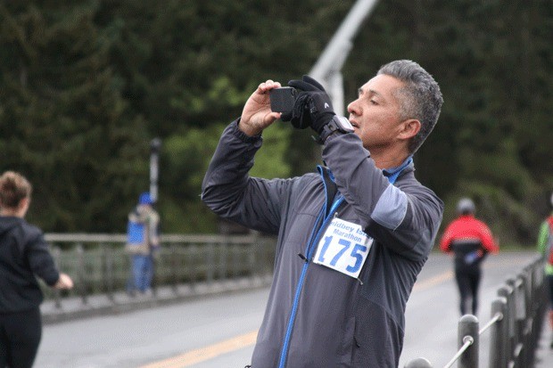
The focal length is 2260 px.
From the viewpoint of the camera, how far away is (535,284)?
29.3 m

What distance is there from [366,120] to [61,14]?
69.2 metres

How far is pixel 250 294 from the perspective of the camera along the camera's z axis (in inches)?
2004

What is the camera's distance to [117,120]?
257 ft

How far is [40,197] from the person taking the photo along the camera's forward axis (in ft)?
249

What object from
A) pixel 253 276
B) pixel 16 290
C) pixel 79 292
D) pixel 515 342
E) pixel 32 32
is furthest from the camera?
pixel 32 32

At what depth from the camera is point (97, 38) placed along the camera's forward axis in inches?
3002

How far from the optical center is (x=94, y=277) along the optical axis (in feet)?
132

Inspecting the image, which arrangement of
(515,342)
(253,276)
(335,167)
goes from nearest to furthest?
(335,167)
(515,342)
(253,276)

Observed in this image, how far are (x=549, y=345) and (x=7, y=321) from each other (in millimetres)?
15860

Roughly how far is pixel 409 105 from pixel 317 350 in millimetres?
994

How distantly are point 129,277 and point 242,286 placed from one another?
1003 centimetres

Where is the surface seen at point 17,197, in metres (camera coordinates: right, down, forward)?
(-1.67, 0.09, 14.52)

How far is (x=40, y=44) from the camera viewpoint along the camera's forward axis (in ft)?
243

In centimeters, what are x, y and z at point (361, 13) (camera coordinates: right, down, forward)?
(163, -326, 4322)

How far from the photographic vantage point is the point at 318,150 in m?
57.7

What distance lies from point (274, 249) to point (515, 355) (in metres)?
44.1

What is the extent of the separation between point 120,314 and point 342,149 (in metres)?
31.5

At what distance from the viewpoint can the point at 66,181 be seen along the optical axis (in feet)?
251

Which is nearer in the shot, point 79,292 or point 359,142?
point 359,142

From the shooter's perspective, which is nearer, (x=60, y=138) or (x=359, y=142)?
(x=359, y=142)

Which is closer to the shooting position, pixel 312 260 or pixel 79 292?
pixel 312 260

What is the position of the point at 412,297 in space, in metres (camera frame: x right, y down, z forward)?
(2.85, 2.38, 47.34)
